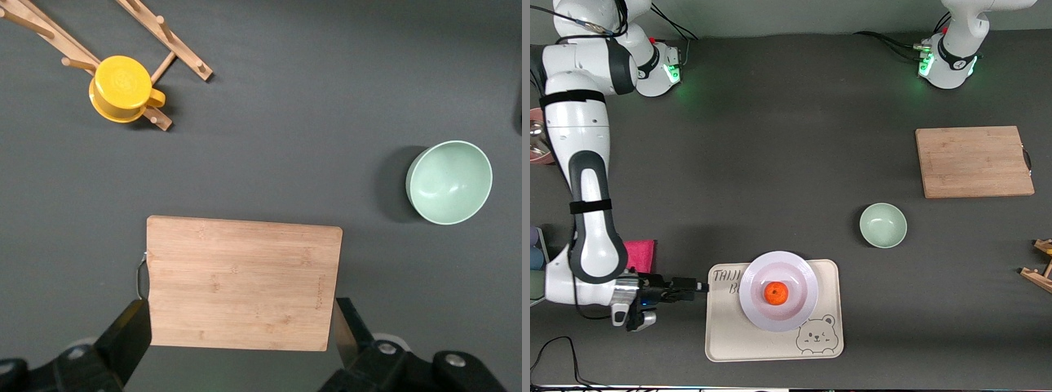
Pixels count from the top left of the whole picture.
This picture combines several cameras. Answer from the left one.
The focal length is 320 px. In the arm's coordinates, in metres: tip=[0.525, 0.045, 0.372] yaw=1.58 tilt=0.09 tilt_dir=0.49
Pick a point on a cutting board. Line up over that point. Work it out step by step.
Cutting board: pixel (243, 282)
Spot straight below the gripper: (248, 199)
Error right in the image ≈ -0.012 m
Error up in the image ≈ -0.144 m
Image right, in the arm's axes = (cos(yaw), sin(yaw)) = (cos(1.58), sin(1.58)) = (-0.009, 1.000)
Image up, in the arm's axes = (-sin(yaw), cos(yaw)) = (-1.000, -0.009)
Move = error right × image right + error up × image up = -0.012 × (-0.009, 1.000) + (-0.144) × (-1.000, -0.009) = (0.144, -0.011) m
Target = tip + move = (0.525, 0.045) + (0.144, -0.011) = (0.669, 0.034) m
Distance to move = √(0.144² + (-0.011)²) = 0.144 m
Lined up already (within 0.02 m)? 0.144 ≥ 0.02, so no
